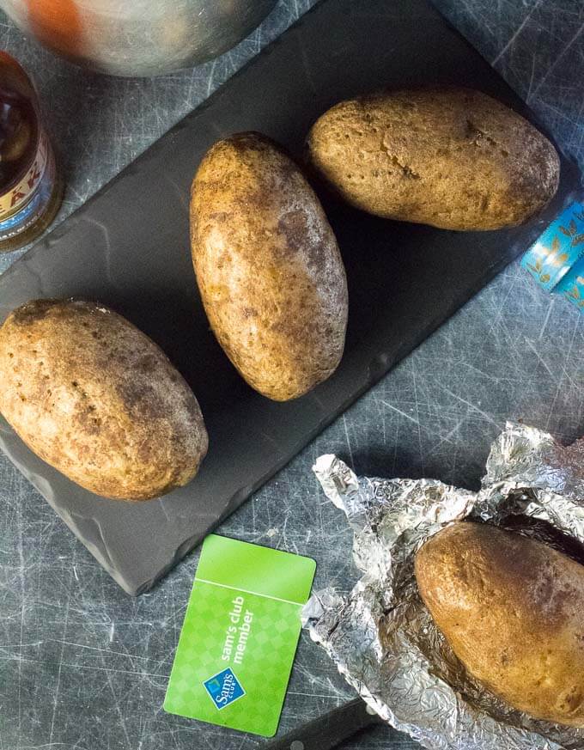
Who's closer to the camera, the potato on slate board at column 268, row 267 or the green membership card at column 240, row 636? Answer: the potato on slate board
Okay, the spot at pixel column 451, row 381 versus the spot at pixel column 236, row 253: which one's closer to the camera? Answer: the spot at pixel column 236, row 253
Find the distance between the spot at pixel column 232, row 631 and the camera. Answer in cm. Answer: It's 57.6 cm away.
